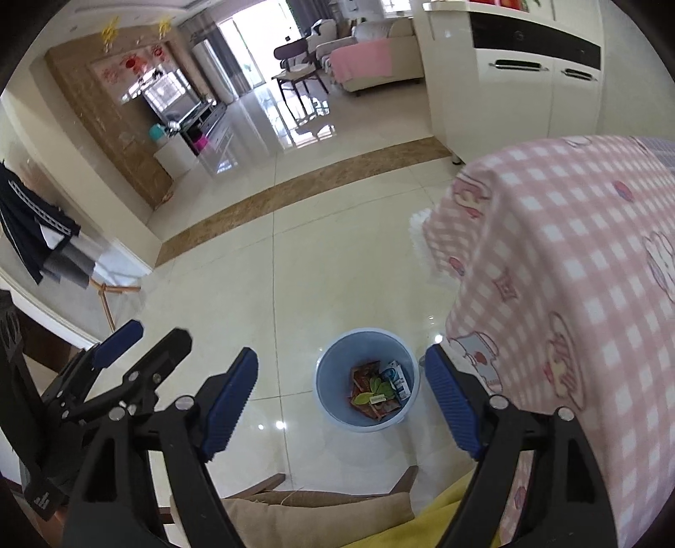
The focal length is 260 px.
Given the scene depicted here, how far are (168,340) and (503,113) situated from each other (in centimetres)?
115.6

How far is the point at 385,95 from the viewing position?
1.893 meters

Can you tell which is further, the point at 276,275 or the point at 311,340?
the point at 276,275

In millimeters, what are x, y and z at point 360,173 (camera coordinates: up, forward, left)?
(583, 1305, -111)

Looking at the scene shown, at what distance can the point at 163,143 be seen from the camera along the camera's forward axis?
2.054m

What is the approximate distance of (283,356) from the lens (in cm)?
87.8

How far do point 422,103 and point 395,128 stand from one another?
520mm

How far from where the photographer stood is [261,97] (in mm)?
3209

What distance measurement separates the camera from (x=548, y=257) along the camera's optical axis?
0.328 feet

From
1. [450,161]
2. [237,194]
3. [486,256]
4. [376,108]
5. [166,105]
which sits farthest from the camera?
[166,105]

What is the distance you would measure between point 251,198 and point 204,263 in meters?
0.503

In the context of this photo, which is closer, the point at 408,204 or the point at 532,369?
the point at 532,369

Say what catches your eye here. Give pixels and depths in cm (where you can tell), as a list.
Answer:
- tan cushion [317, 514]
- pink checked cloth [570, 274]
- packet [397, 380]: 66.0 cm

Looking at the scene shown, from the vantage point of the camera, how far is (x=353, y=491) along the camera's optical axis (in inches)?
22.94

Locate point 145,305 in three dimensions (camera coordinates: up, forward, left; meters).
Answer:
(-0.149, 1.289, 1.208)

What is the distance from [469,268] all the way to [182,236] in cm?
181.5

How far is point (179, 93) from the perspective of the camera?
8.636ft

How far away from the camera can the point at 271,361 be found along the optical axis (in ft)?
2.892
